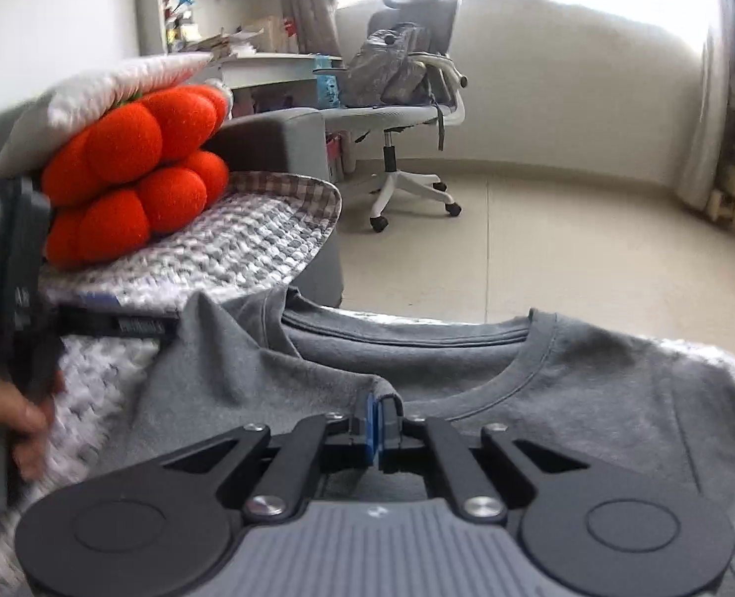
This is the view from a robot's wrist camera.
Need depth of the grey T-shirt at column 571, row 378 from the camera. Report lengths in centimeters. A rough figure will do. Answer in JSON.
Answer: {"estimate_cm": 19}
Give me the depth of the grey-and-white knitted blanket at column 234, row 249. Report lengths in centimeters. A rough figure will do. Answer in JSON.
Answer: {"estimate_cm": 50}
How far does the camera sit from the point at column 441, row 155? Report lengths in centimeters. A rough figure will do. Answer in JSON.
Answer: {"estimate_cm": 201}
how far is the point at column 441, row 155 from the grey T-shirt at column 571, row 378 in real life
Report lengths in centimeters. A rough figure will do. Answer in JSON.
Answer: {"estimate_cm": 205}
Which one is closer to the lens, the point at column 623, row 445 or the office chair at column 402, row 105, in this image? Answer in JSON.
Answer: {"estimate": "point at column 623, row 445"}
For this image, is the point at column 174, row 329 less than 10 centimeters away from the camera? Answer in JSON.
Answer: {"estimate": false}
